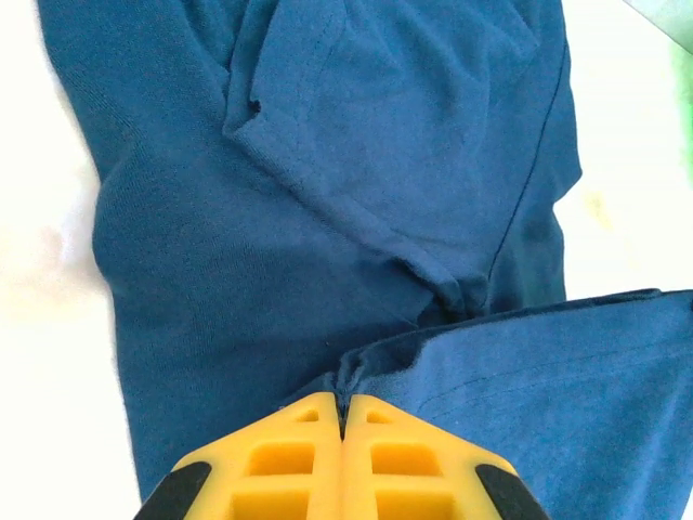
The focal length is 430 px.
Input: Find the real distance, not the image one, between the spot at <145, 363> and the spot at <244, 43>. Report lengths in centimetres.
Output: ~11.0cm
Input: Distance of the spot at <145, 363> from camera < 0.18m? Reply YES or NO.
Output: YES
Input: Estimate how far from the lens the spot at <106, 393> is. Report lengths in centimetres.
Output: ~12.3cm
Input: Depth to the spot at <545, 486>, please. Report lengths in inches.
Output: ~6.8in
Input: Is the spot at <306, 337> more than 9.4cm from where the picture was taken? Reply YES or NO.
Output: YES
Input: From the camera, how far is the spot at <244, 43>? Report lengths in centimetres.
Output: ~14.6cm
